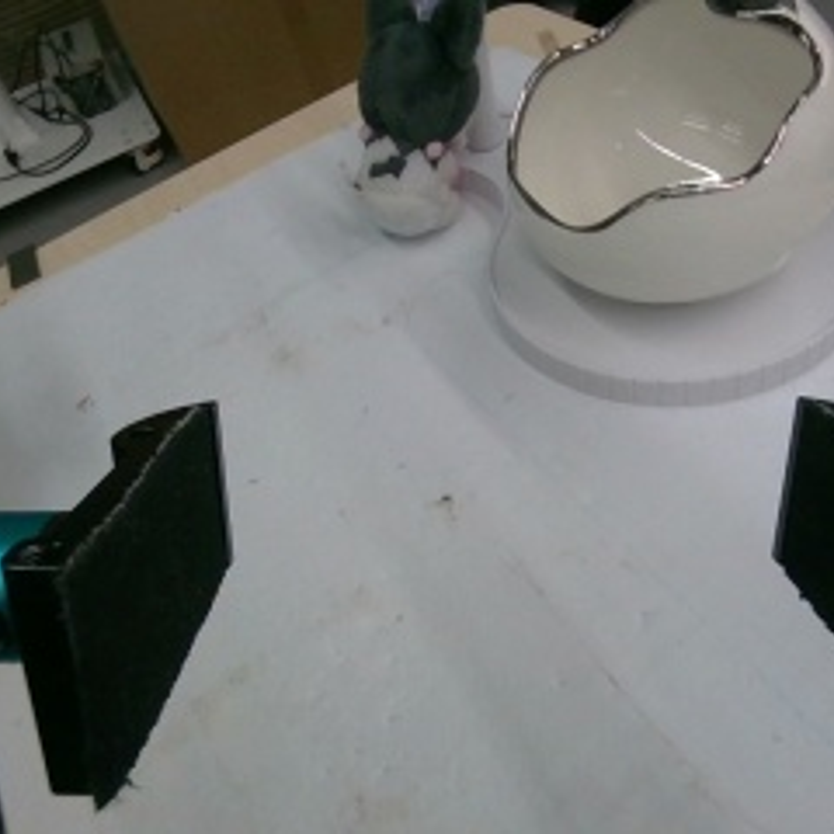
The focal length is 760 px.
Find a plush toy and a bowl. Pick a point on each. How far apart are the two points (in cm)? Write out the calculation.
Plush toy: at (415, 78), depth ≈ 35.8 cm
Bowl: at (686, 116), depth ≈ 34.0 cm
Offset in the image plane ≈ 12.5 cm
Depth offset = 35.8 - 34.0 = 1.8 cm
Straight-line distance = √(offset in the image plane² + depth offset²) = √(12.5² + 1.8²) = 12.6 cm
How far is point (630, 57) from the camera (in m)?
0.34
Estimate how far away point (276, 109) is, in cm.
187.8
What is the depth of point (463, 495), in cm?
30.0
